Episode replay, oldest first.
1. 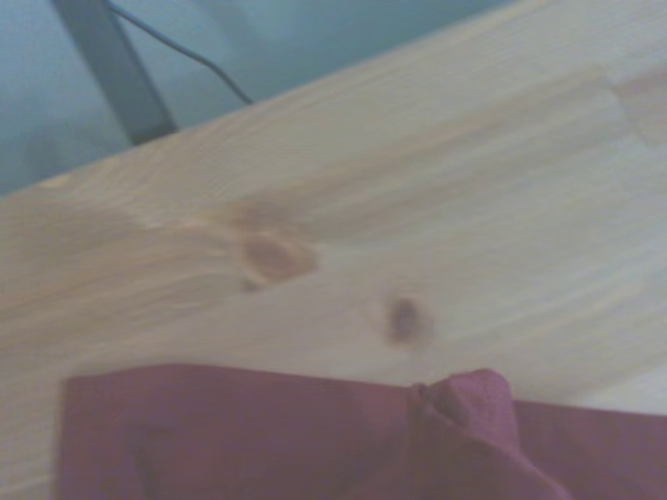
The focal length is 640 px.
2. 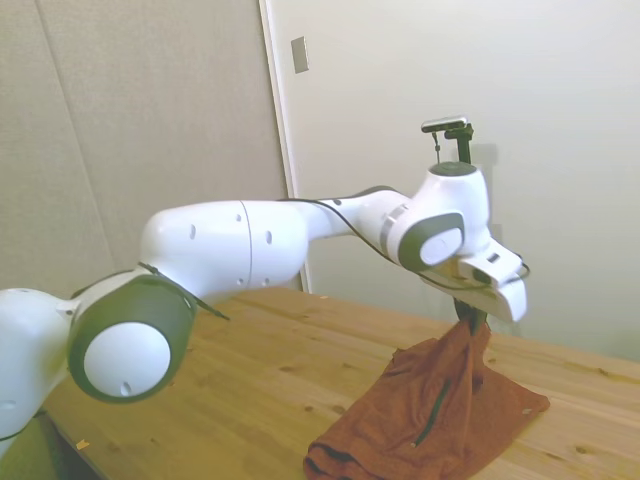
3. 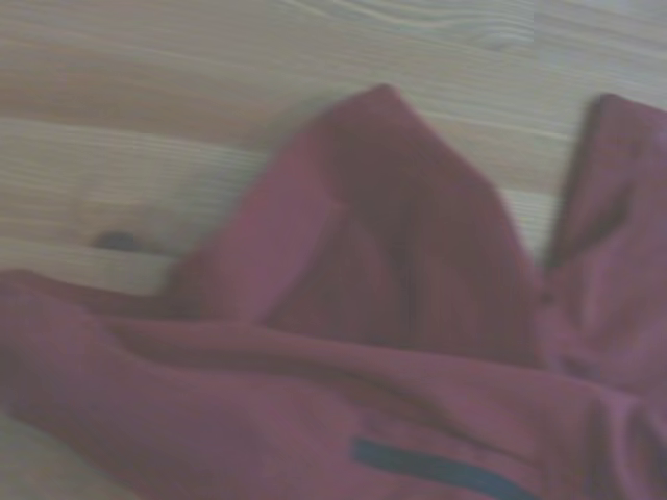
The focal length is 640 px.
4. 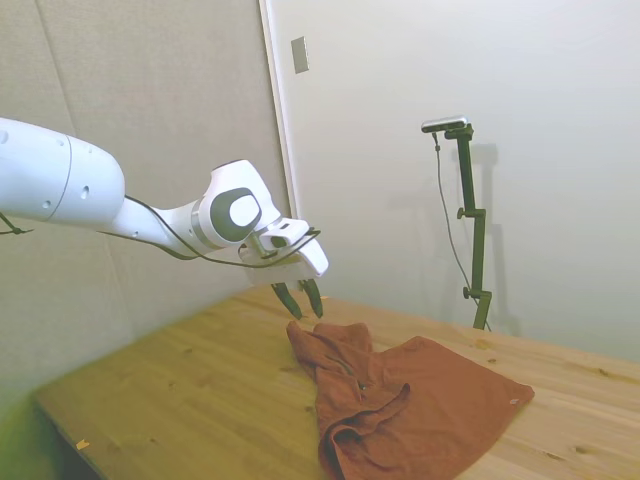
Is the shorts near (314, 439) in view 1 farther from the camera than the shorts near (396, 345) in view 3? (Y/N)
N.
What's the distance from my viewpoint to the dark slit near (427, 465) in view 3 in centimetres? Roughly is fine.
Approx. 28 centimetres.
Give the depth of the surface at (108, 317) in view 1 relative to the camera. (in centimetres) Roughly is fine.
Approx. 28 centimetres.
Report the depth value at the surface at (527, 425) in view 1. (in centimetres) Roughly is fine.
Approx. 24 centimetres.
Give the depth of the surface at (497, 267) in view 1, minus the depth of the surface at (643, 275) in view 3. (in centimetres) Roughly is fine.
-7 centimetres.
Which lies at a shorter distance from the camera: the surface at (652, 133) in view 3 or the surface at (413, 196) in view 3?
The surface at (413, 196) in view 3.
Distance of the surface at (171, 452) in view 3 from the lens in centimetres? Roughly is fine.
Approx. 23 centimetres.
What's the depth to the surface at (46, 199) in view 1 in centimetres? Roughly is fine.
Approx. 31 centimetres.
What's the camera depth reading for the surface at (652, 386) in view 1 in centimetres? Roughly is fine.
Approx. 25 centimetres.
